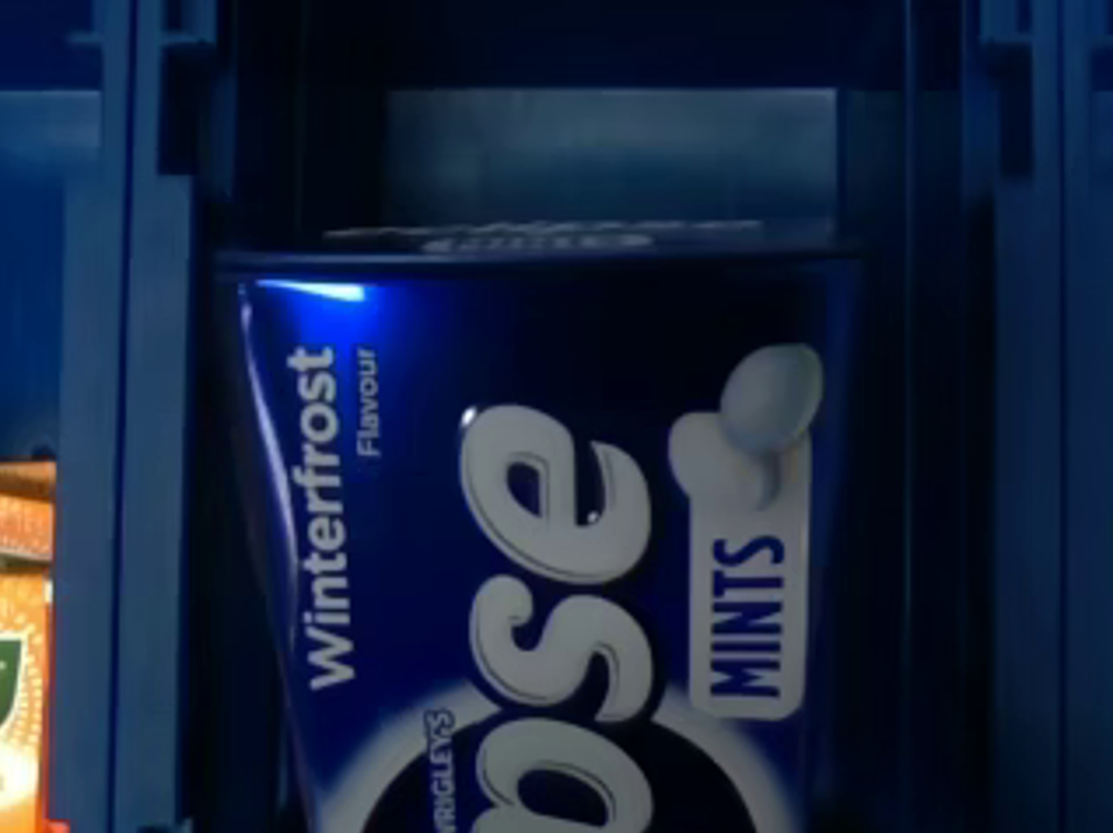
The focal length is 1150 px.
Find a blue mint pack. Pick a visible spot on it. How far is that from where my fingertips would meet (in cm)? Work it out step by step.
Where the fingertips would meet: at (599, 804), depth ≈ 9.9 cm
Blue mint pack: at (544, 393), depth ≈ 6.4 cm
Forward = object depth - fingertip depth = 6.4 - 9.9 = -3.5 cm
Right of the fingertips ≈ -0.3 cm
Down from the fingertips ≈ -3.4 cm
Straight-line distance = √(forward² + right² + down²) = √((-3.5)² + (-0.3)² + (-3.4)²) = 4.9 cm
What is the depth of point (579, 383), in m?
0.06
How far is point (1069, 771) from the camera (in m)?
0.12
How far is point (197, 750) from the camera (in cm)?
12.3
